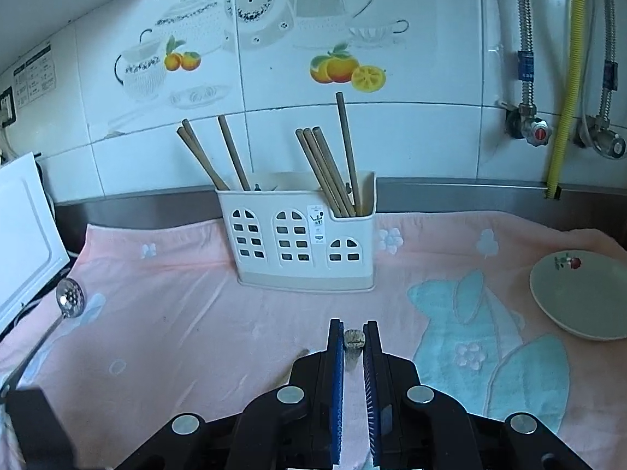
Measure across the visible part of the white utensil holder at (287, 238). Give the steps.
True size: about 15.4 cm
Edge pixels: (296, 173), (298, 290)
Apparent size = sqrt((298 - 296)^2 + (290 - 173)^2) = 117 px
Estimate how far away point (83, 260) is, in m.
0.509
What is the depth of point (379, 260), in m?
0.488
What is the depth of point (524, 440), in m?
0.060
